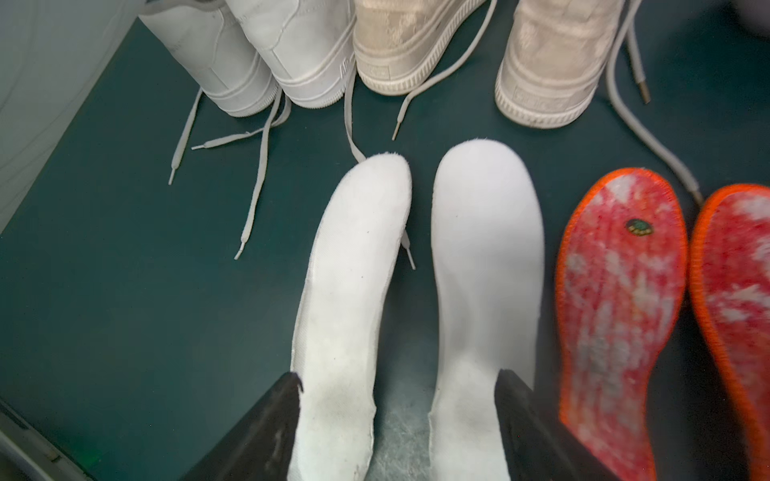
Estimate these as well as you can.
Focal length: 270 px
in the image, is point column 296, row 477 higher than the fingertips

No.

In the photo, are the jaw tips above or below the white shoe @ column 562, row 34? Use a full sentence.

In the photo, the jaw tips are below the white shoe @ column 562, row 34.

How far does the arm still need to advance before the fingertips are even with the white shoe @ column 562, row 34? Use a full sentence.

Along where the gripper points, the separation between its tips and the white shoe @ column 562, row 34 is 166 mm.

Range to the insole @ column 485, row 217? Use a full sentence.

Relative to the camera, the insole @ column 485, row 217 sits at a depth of 208 mm.

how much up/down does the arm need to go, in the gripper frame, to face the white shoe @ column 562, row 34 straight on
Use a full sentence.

The gripper's vertical error to the white shoe @ column 562, row 34, expressed in its own frame, is 121 mm up.

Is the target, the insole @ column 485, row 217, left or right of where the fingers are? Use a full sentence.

Horizontally, the insole @ column 485, row 217 is offset from the gripper to the right.

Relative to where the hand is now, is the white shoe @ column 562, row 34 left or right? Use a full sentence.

Horizontally, the white shoe @ column 562, row 34 is offset from the gripper to the right.

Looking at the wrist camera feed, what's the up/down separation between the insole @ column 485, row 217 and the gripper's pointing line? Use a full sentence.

Measured in the wrist cam image, the insole @ column 485, row 217's vertical distance from the end effector's aim line is 7 mm up.

